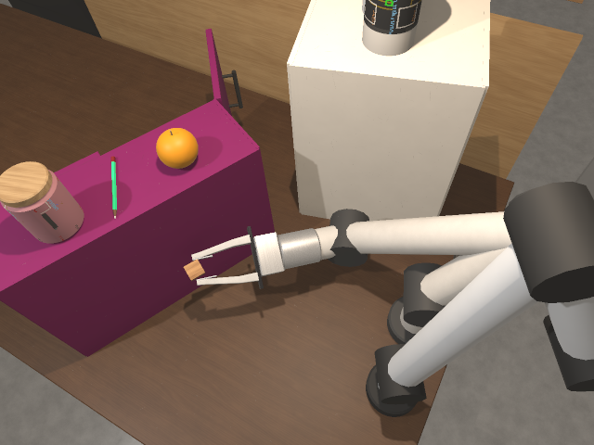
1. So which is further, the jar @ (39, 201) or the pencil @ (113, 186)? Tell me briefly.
That's the pencil.
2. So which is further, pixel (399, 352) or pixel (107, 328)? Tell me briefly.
That's pixel (107, 328).
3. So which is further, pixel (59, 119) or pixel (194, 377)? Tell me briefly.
That's pixel (59, 119).
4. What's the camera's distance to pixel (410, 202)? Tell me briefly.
Estimated at 96.8 centimetres.
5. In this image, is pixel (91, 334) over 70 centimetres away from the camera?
Yes.
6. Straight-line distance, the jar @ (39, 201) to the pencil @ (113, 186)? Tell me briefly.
My estimate is 14.0 centimetres.
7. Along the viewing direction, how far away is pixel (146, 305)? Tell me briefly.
It's 93.8 centimetres away.
